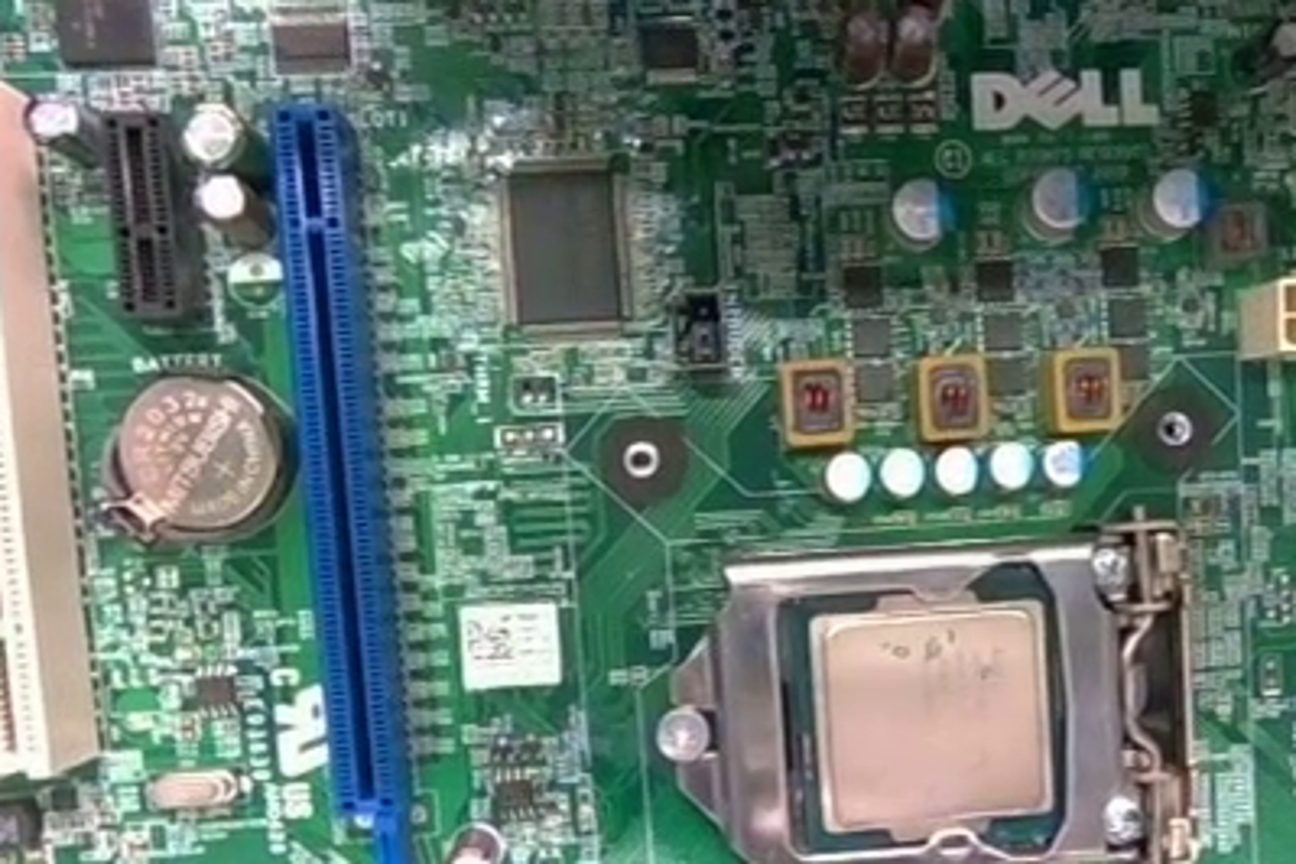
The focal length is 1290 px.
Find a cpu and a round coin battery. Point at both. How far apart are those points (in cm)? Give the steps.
Cpu: pixel (927, 712), depth ≈ 17.7 cm
Round coin battery: pixel (186, 456), depth ≈ 16.5 cm
Difference in the image plane ≈ 10.2 cm
Depth difference = 17.7 − 16.5 = 1.2 cm
Total distance = √(difference in the image plane² + depth difference²) = √(10.2² + 1.2²) = 10.3 cm
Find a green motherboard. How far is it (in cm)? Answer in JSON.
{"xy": [625, 855], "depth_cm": 18.0}
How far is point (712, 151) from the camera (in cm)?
17.5
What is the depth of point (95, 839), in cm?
17.2
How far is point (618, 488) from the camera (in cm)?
17.7
